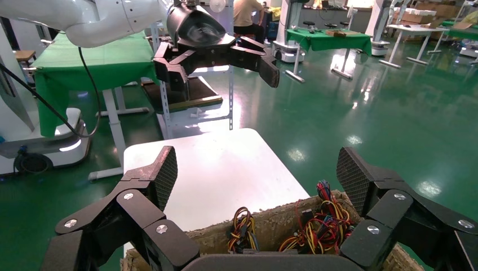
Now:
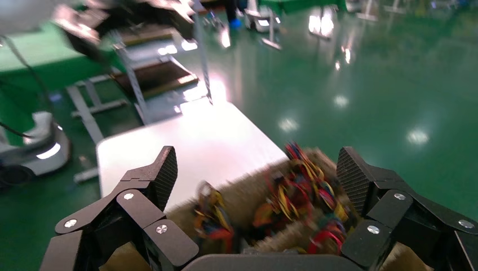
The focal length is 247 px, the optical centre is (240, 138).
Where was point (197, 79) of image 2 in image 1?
[221, 100]
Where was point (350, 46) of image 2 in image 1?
[370, 88]
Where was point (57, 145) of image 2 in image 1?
[79, 140]
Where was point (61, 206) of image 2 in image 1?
[72, 200]
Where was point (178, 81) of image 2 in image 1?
[203, 99]
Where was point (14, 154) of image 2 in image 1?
[39, 143]
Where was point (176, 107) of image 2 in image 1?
[197, 124]
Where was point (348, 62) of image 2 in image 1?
[366, 103]
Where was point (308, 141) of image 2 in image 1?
[319, 175]
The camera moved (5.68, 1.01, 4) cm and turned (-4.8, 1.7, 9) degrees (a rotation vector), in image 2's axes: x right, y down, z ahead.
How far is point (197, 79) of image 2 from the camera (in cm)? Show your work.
Match in image 1: (221, 100)
Lens distortion: small
Without the rotation = (221, 100) rotated by (4.8, -1.7, -9) degrees = (206, 83)
Shift in x = 206 - 197 = 9 px, too small to triangulate
Depth by eye ≈ 179.4 cm
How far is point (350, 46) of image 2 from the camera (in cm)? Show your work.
Match in image 1: (370, 88)
Lens distortion: small
Without the rotation = (370, 88) rotated by (4.8, -1.7, -9) degrees = (353, 47)
Shift in x = 353 - 350 = 3 px, too small to triangulate
Depth by eye ≈ 326.4 cm
